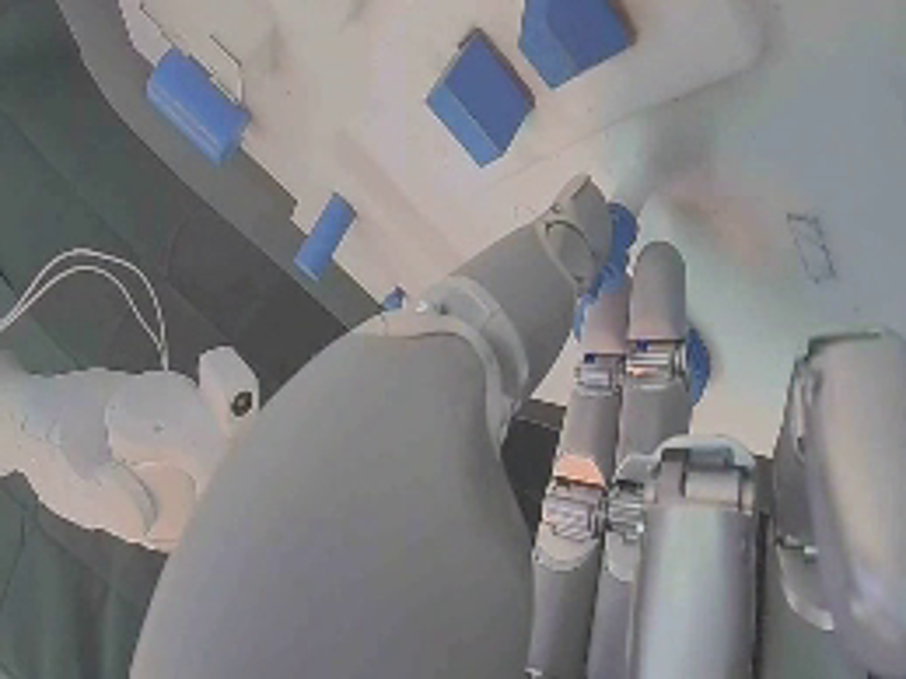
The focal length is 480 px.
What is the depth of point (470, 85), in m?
0.10
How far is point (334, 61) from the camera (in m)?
0.15
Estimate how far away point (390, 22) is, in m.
0.12
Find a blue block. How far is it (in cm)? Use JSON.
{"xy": [480, 99], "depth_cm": 10.5}
